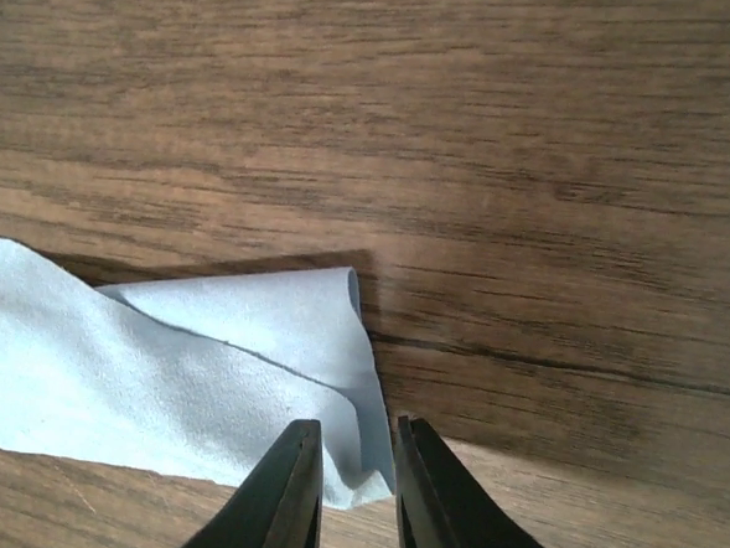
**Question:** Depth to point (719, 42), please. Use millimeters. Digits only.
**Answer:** 73

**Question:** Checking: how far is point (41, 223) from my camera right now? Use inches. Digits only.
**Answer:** 4.9

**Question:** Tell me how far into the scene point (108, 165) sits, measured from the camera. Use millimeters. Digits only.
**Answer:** 112

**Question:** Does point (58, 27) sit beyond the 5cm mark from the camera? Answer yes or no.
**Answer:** yes

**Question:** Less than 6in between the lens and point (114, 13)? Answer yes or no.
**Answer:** yes

